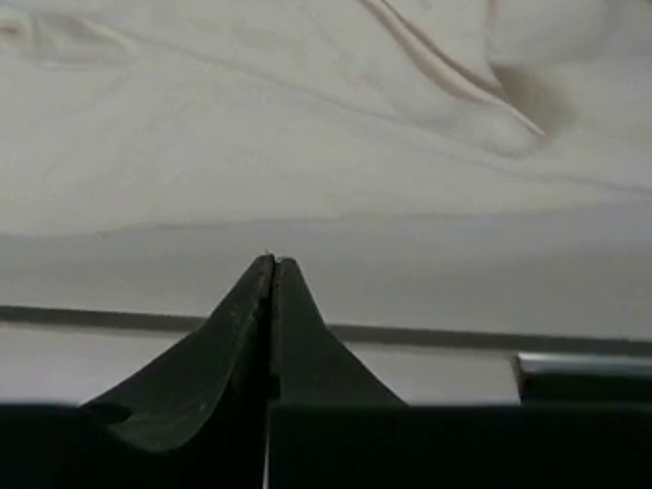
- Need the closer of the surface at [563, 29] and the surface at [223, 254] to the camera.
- the surface at [563, 29]
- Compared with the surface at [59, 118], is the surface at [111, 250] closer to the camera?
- no
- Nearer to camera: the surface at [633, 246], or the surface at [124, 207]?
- the surface at [633, 246]
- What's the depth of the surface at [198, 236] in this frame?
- about 34.7 centimeters
